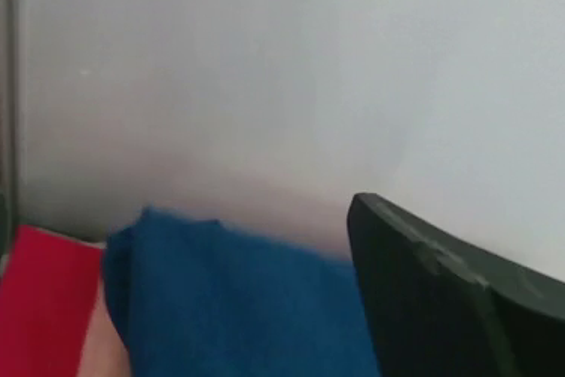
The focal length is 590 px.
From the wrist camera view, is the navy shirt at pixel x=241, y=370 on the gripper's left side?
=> no
